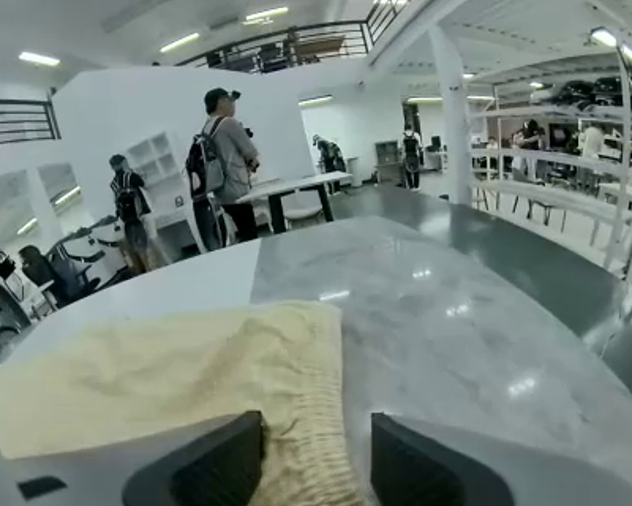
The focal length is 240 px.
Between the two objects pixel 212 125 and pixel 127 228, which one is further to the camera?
pixel 127 228

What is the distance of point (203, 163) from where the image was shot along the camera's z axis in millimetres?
1636

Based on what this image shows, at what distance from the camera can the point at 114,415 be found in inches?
5.07

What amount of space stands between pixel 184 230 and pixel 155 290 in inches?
157.37

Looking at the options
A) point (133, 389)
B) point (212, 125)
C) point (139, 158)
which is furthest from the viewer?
point (139, 158)

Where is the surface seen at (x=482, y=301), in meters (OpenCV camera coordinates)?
(0.152, 0.039, 0.189)

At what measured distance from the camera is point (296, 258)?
1.199ft

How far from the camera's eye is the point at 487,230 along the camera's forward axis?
2.313 metres

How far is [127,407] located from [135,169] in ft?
14.777

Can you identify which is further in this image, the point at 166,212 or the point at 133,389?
the point at 166,212

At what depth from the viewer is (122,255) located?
10.798ft

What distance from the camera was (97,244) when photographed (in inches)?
114.87

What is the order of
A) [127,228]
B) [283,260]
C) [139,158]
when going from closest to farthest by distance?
1. [283,260]
2. [127,228]
3. [139,158]

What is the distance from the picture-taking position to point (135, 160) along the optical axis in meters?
3.277

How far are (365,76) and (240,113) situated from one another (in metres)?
3.231

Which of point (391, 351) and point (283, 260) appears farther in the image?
point (283, 260)

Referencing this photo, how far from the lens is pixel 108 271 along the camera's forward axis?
9.853ft

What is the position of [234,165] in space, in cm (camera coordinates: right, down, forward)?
(-59.7, -66.5, 172.3)

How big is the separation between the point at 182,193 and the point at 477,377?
4.342 m

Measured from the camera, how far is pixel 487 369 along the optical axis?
0.413 ft

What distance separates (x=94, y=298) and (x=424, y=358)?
72.3cm

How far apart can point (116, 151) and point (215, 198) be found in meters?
3.233

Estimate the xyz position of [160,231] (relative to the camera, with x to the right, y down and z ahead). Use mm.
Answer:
(-2441, -406, 3411)
